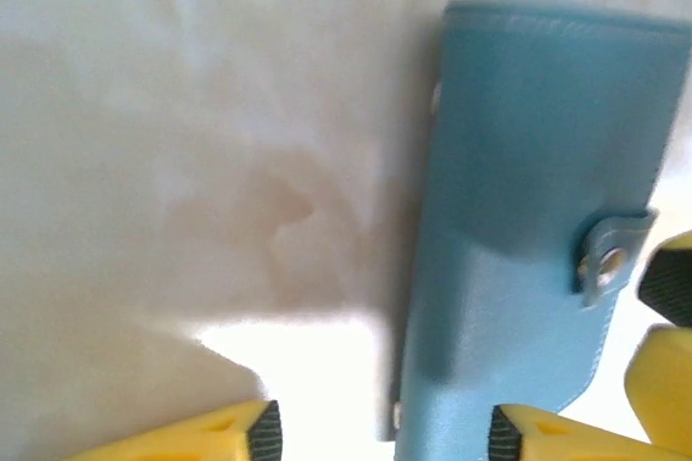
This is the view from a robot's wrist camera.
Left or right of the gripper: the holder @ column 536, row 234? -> right
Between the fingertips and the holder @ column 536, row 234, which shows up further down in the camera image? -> the fingertips
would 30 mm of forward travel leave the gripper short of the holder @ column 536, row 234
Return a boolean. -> false
